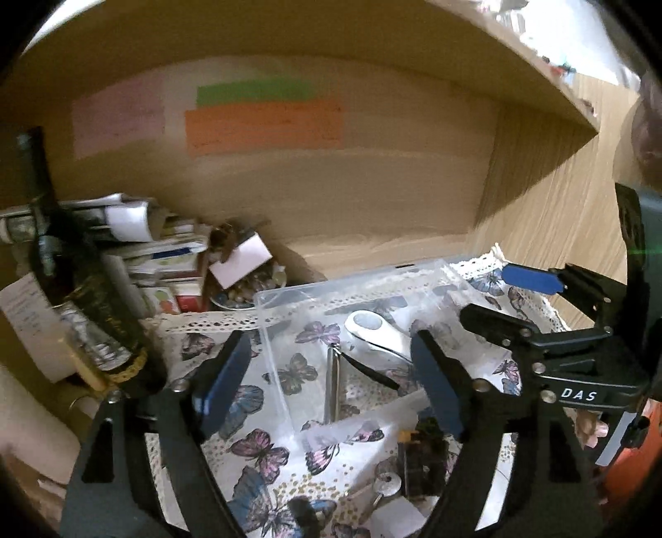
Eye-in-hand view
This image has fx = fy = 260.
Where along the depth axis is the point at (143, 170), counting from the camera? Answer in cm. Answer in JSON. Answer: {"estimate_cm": 24.0}
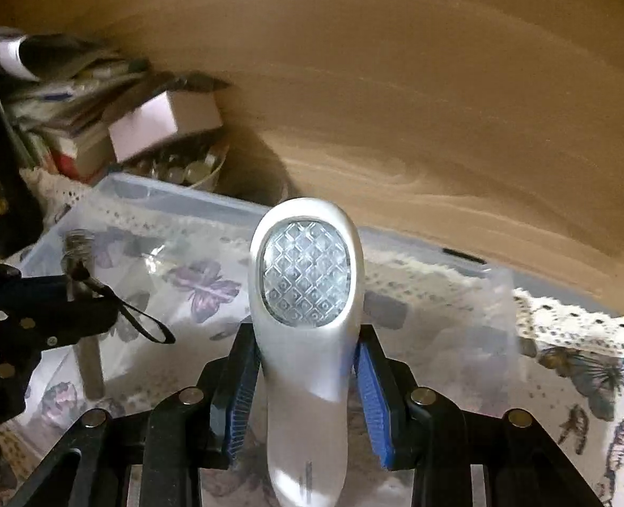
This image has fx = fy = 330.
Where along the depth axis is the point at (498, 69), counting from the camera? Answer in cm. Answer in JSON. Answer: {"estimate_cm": 17.6}
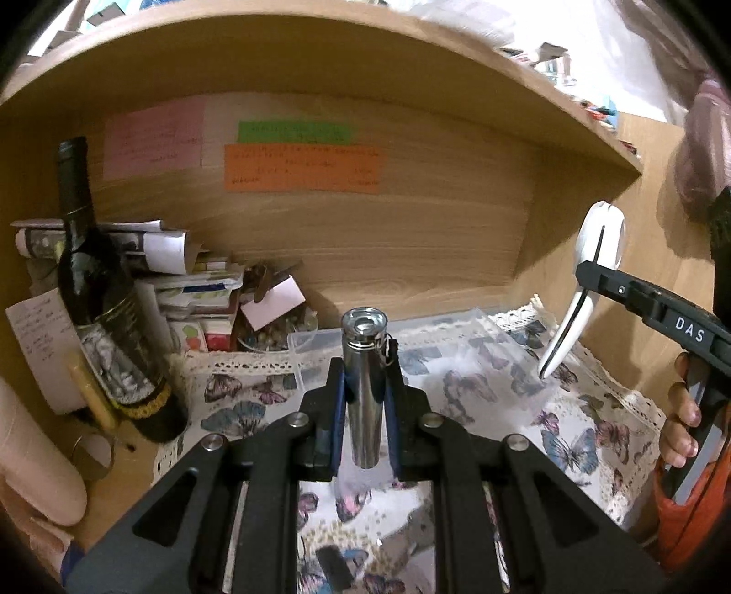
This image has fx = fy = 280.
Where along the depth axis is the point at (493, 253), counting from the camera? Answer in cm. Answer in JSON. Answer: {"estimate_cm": 48.3}
